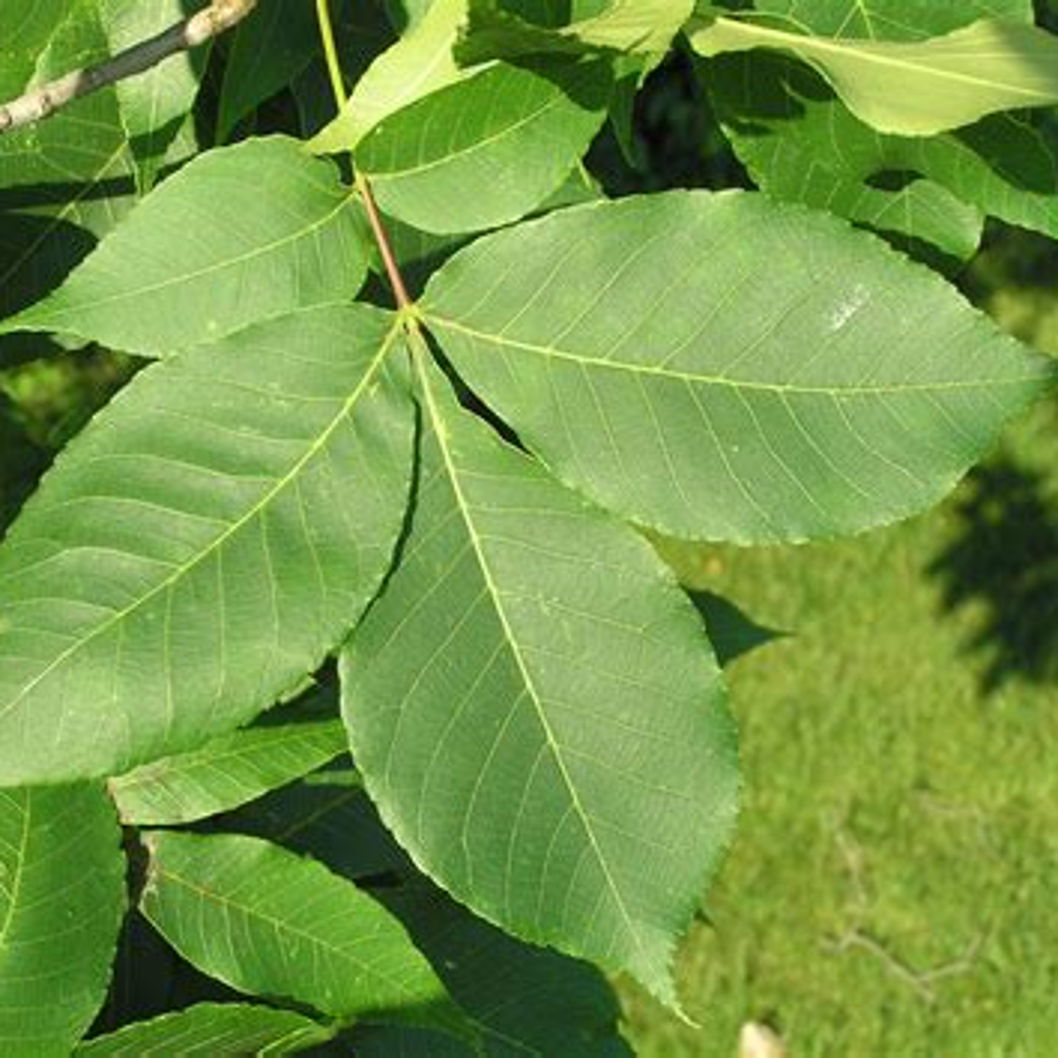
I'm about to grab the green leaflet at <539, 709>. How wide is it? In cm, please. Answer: 7.1
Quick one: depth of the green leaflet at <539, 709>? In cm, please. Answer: 59.9
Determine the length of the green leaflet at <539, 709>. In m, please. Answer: 0.135
